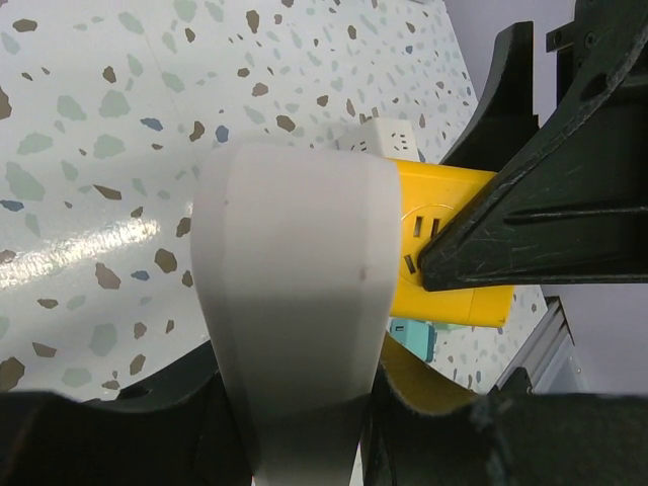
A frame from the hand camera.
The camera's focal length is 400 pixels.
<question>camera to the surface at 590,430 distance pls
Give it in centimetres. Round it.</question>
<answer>That's 3 cm.</answer>
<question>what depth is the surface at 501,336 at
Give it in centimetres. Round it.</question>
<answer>The camera is 57 cm from the surface at 501,336.</answer>
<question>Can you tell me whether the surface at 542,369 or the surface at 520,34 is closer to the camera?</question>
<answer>That's the surface at 520,34.</answer>
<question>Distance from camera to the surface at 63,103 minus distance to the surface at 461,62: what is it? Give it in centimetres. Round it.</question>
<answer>Depth difference is -37 cm.</answer>
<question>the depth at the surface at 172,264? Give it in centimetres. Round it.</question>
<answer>That's 29 cm.</answer>
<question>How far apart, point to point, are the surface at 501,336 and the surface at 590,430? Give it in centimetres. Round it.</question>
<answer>Roughly 60 cm.</answer>
